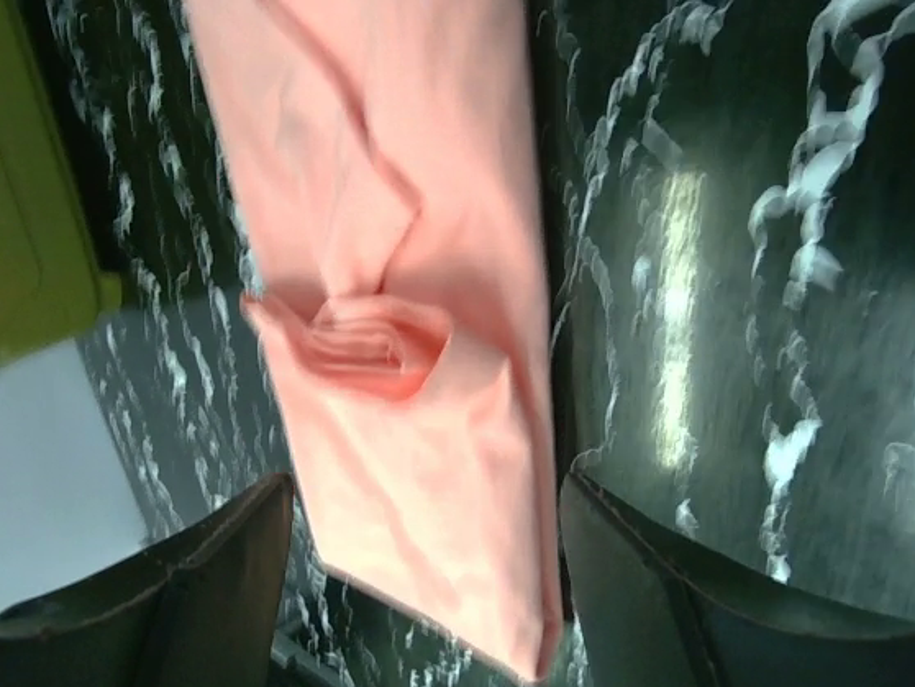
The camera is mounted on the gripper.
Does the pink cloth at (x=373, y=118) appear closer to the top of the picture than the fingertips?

Yes.

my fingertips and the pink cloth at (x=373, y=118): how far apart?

182 millimeters.

